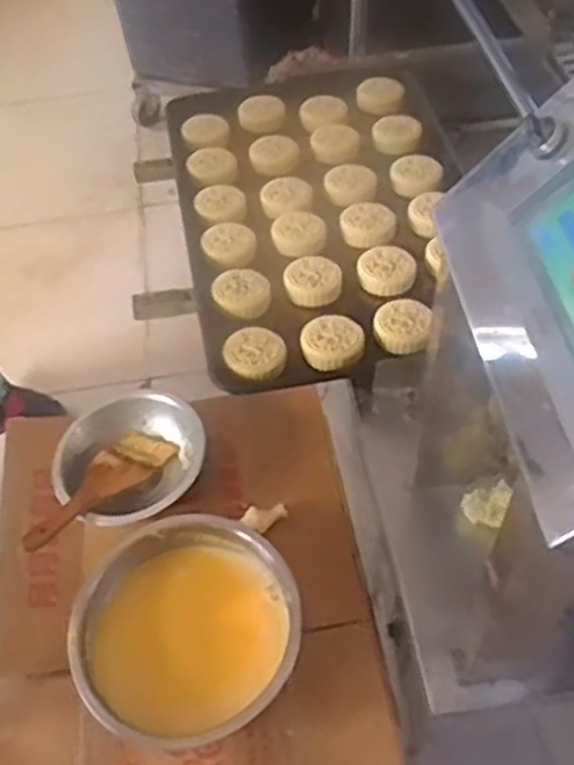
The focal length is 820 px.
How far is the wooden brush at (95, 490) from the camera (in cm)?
98.2
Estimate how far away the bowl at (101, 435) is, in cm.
102.1
